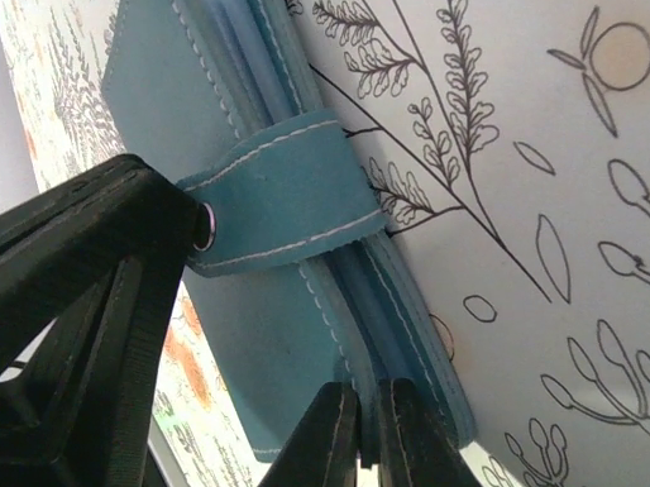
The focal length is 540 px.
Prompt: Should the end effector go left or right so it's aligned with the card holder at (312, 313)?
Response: Left

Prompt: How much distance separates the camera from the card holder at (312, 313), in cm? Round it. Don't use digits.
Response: Nine centimetres

